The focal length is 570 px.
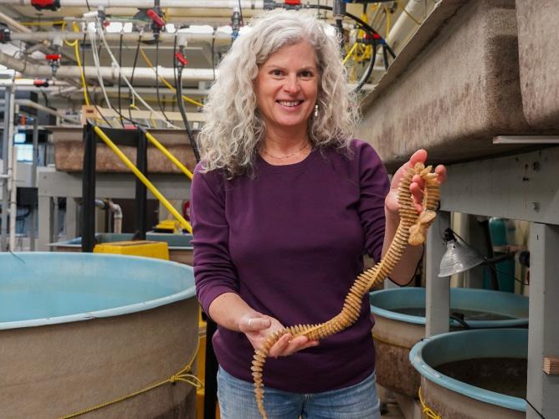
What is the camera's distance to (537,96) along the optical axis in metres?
0.71

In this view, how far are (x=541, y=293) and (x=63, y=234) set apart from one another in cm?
872

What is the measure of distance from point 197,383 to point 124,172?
169 cm

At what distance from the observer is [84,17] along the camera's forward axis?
331cm

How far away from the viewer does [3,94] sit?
5.71 meters

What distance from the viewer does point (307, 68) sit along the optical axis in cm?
94

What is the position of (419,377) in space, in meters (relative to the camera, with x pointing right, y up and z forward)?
(0.51, -0.61, 2.09)

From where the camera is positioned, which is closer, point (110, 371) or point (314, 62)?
point (314, 62)

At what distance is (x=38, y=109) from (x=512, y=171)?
5.88 meters

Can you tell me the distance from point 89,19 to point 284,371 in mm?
2964

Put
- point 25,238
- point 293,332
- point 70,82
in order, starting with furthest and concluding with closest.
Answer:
point 25,238 > point 70,82 > point 293,332

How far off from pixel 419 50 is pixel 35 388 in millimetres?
1086

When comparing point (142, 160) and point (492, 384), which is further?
point (142, 160)

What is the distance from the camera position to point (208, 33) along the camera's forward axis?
365 centimetres

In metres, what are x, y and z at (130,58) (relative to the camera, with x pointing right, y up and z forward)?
(-1.79, 1.82, 6.81)

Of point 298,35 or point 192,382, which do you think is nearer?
point 298,35

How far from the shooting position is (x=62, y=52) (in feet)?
19.9

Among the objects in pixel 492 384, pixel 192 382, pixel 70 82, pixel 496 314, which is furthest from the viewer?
pixel 70 82

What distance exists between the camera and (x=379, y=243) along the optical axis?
0.91 metres

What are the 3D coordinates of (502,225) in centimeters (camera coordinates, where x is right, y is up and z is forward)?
(126, -9, 326)

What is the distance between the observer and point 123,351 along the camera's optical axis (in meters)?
1.38

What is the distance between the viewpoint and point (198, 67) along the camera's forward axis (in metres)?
7.46

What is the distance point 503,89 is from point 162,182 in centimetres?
249
